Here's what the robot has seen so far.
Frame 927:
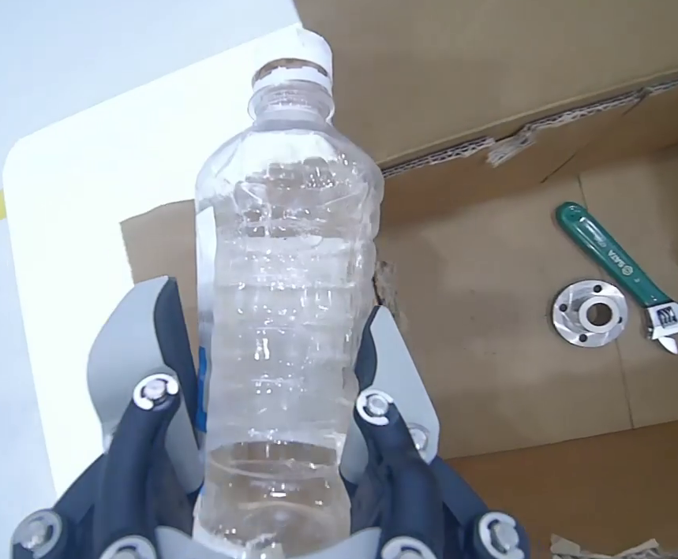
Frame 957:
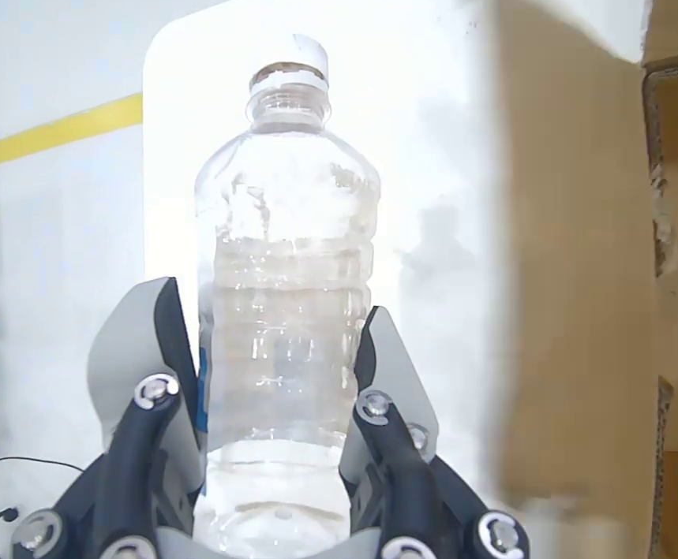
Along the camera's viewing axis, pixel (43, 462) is 1280mm out.
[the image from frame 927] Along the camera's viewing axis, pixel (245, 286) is 112mm out.
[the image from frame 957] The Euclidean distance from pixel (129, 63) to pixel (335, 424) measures 1503mm.
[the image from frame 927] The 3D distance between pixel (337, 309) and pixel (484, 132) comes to 150mm.
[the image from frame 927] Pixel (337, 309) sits 116mm from the camera.
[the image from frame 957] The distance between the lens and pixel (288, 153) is 119mm.
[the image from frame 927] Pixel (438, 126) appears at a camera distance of 210mm.
